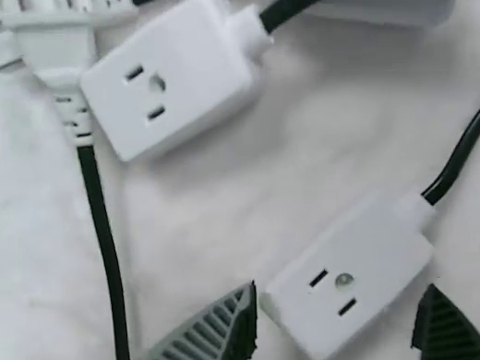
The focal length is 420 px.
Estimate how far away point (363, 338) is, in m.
0.143
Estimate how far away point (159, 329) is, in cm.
15.5
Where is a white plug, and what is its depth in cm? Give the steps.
Location: (327, 296)
Opposite edges: (288, 332), (426, 203)
Apparent size = sqrt((426 - 288)**2 + (332 - 203)**2) = 189 px
Actual size ~ 5.6 cm
Distance = focal length * actual size / apparent size = 420 * 5.6 / 189 = 12.4 cm
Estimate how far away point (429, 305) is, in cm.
11.5
